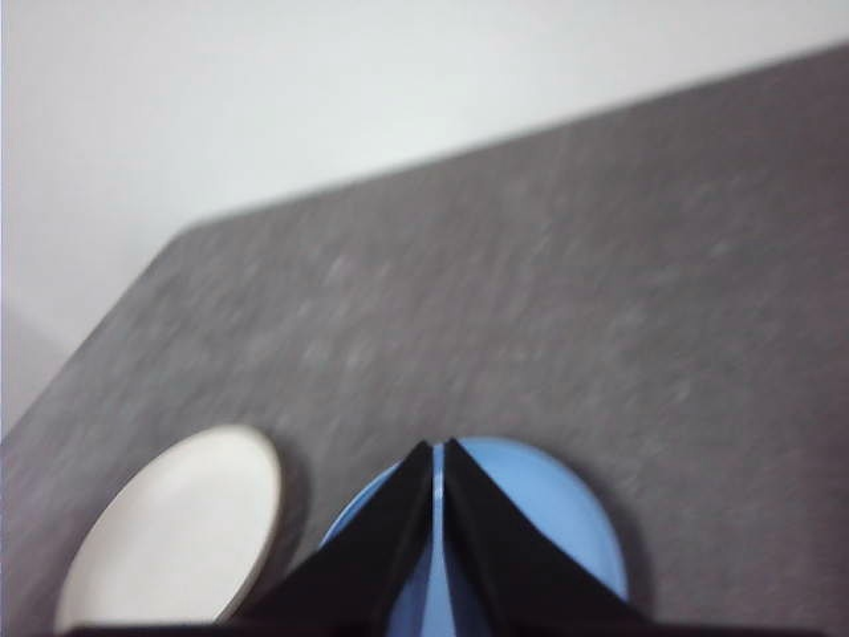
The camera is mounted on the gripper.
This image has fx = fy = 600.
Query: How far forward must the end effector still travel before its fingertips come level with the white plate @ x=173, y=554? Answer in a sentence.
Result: It's 10.8 inches.
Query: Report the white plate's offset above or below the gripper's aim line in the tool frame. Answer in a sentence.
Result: Nudge it 10.9 inches down.
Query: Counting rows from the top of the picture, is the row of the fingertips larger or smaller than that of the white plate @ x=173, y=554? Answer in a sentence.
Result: The row number is smaller for the fingertips.
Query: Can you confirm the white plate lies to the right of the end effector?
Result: no
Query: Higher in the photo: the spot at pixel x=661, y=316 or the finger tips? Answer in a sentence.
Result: In the photo, the spot at pixel x=661, y=316 appears higher than the finger tips.
